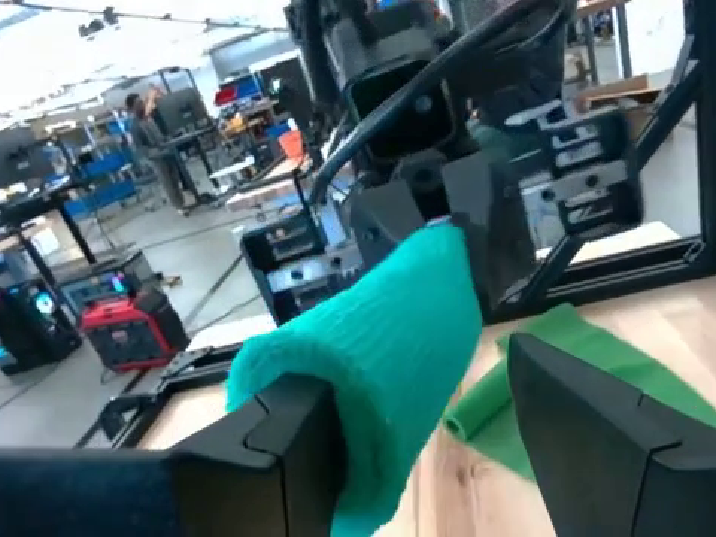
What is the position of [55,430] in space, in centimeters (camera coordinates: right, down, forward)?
(-145.0, 78.0, 240.0)

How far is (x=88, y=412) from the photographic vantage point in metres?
2.460

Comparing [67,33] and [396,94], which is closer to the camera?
[396,94]

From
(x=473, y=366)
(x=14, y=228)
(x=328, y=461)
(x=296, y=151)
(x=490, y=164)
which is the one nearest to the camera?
(x=328, y=461)

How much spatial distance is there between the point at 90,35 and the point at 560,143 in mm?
5616

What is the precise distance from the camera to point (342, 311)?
0.097 m

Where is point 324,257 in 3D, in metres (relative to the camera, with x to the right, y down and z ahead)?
(-0.015, -0.005, 0.227)

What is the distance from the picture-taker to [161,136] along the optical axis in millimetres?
5063

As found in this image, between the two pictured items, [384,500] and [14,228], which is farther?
[14,228]

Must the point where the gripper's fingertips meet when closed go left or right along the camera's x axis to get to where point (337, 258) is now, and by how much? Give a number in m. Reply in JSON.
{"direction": "left", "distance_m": 0.026}

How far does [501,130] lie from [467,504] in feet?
0.964

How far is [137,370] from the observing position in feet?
8.840

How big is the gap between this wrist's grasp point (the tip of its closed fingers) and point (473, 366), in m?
0.438

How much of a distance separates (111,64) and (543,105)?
5.578 meters

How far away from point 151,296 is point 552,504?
9.185 ft

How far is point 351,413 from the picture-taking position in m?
0.083

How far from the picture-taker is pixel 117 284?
287.0 cm

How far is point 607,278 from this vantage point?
555mm

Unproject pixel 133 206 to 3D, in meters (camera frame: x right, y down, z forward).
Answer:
(-2.356, -0.652, 5.245)

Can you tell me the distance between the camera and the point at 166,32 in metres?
4.843

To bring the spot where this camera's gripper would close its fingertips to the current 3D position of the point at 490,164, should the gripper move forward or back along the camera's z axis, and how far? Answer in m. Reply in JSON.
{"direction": "forward", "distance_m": 0.082}

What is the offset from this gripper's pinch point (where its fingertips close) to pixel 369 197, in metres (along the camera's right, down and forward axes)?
(-0.012, -0.049, 0.093)

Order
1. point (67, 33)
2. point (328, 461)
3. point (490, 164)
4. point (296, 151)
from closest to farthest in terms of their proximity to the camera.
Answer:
point (328, 461) → point (490, 164) → point (296, 151) → point (67, 33)

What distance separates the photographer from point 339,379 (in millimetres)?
82

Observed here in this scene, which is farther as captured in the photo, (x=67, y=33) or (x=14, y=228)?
(x=67, y=33)

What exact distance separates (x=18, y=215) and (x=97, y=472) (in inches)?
171.19

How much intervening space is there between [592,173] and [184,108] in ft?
17.819
